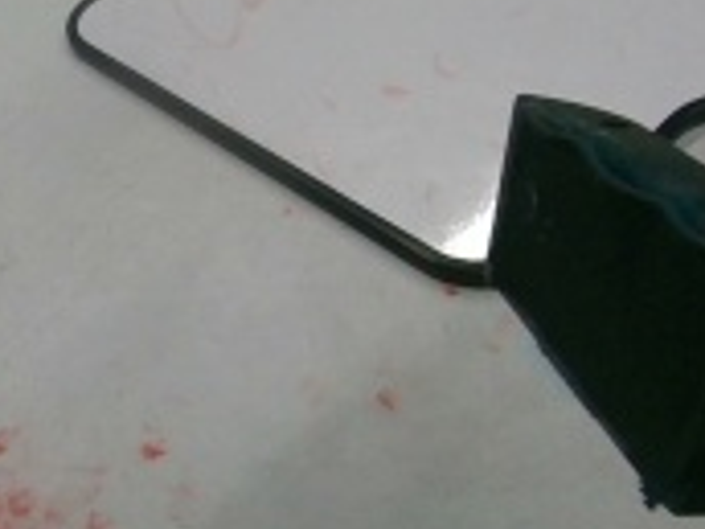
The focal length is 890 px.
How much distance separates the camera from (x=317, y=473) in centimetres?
16.6

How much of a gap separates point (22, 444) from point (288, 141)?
95 millimetres

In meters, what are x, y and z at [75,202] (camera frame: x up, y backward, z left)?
(0.015, -0.212, 0.068)

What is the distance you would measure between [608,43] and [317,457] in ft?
0.423

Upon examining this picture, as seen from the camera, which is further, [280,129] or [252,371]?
[280,129]

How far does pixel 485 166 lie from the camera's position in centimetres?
20.8

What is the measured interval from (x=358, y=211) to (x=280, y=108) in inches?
1.60

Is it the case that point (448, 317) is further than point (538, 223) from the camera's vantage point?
Yes

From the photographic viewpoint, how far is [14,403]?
0.177 m

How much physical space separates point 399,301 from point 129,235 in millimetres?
64

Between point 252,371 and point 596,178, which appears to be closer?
point 596,178

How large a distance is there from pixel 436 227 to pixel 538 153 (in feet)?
0.295

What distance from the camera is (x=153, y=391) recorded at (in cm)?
17.8

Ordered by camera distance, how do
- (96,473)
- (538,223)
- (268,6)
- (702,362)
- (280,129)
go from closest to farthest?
(702,362) < (538,223) < (96,473) < (280,129) < (268,6)

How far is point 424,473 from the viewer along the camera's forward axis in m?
0.166

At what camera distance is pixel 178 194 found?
0.212 metres

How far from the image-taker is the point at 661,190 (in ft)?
0.302

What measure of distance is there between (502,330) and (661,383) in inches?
3.64

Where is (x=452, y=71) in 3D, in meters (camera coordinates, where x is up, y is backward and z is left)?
(0.048, -0.228, -0.024)

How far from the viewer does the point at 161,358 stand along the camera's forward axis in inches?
7.19

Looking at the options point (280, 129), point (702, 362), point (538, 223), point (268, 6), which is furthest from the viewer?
point (268, 6)

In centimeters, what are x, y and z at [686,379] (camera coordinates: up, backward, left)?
(-1.0, -8.8, -2.9)

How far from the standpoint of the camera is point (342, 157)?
0.697 ft
